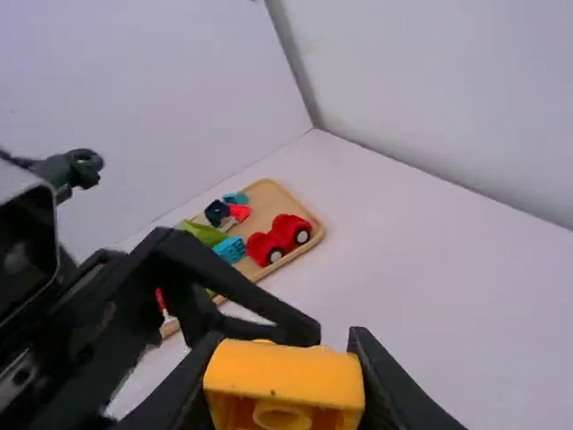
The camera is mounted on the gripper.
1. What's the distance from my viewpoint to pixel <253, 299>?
roughly 15.2 cm
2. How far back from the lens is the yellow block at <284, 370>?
roughly 7.1 cm
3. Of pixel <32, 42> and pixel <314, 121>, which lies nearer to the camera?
pixel <32, 42>
